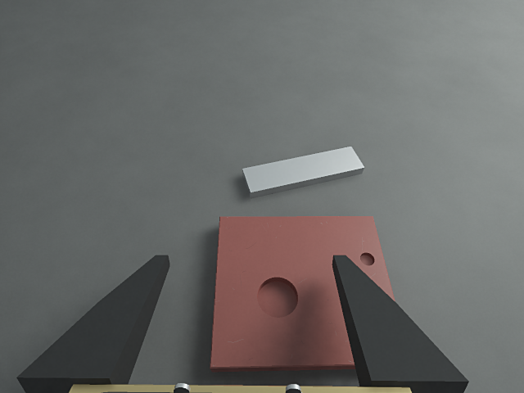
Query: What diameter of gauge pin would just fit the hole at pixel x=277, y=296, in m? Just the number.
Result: 0.021
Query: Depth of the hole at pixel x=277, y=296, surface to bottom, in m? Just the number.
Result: 0.006
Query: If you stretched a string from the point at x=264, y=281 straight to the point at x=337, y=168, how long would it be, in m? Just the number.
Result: 0.099
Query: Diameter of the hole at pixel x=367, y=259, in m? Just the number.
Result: 0.008
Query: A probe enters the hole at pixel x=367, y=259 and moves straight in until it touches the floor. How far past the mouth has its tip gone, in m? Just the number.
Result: 0.003
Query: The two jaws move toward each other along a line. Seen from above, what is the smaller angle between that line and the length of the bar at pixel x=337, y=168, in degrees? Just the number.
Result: 17
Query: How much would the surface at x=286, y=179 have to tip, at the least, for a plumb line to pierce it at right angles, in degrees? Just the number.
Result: 1
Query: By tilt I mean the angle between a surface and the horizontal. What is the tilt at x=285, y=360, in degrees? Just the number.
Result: 0
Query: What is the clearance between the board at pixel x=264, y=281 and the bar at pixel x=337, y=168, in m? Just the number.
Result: 0.021
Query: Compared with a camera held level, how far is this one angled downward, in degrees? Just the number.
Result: 54
